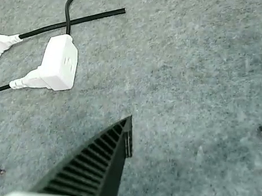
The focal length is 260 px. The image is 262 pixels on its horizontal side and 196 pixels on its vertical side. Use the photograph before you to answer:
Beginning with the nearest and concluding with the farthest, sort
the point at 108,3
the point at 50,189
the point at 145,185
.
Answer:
the point at 50,189 < the point at 145,185 < the point at 108,3

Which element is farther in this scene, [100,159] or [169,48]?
[169,48]

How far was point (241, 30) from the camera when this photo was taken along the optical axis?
20.2cm

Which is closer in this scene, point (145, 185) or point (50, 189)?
point (50, 189)

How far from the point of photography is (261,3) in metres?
0.207

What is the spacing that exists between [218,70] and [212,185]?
0.084 meters

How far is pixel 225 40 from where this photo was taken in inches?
8.00

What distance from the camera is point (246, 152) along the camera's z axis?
0.159 meters

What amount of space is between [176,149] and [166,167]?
0.014m

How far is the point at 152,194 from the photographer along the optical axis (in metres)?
0.168

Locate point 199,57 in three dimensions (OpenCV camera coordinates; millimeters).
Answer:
(55, -33, 205)

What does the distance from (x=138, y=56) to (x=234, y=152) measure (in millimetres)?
115

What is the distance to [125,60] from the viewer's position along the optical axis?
9.20 inches

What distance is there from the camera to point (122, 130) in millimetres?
122

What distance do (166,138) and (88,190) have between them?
0.103m

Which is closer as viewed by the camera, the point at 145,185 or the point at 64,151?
the point at 145,185

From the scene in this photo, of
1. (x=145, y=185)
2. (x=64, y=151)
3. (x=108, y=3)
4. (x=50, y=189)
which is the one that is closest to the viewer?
(x=50, y=189)

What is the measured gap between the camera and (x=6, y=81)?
28.7cm

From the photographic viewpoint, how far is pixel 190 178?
164 millimetres

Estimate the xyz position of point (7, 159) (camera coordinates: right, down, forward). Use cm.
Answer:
(-10.6, 5.3, 23.2)

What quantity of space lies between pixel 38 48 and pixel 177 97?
0.586ft

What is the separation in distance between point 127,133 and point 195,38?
127 millimetres

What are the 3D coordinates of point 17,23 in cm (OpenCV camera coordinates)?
(-14.5, -9.6, 33.7)
